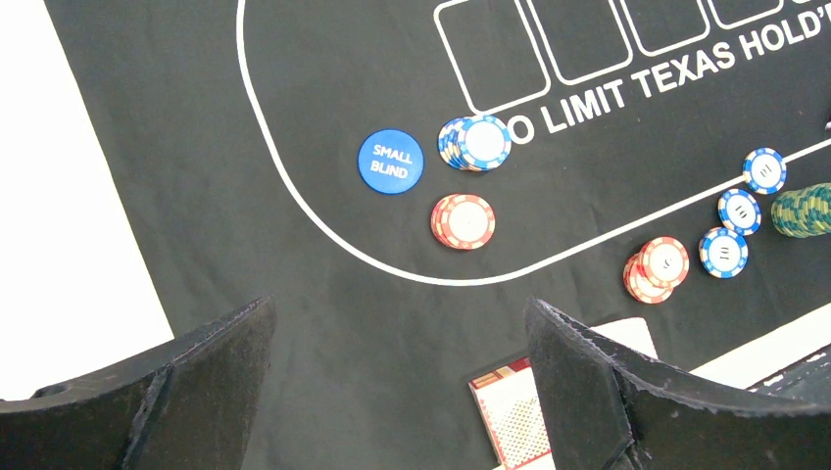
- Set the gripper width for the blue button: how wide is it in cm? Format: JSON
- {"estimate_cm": 4.9}
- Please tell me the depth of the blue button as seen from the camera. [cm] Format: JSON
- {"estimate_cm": 31.3}
